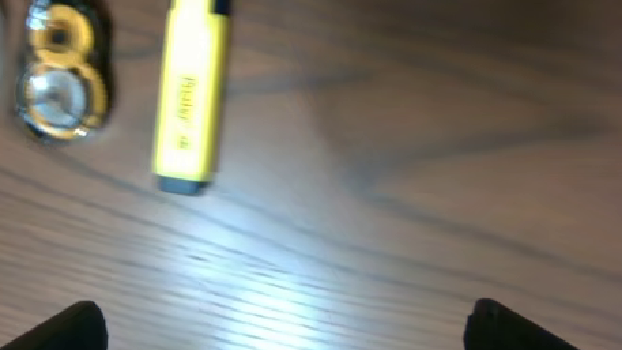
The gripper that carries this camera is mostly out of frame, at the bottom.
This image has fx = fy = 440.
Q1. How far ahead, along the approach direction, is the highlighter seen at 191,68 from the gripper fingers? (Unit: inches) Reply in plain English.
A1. The axial distance from the jaws to the highlighter seen at 191,68 is 5.0 inches.

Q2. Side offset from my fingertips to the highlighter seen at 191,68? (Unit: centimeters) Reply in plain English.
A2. Measured left/right from the fingertips, the highlighter seen at 191,68 sits 4.1 centimeters to the left.

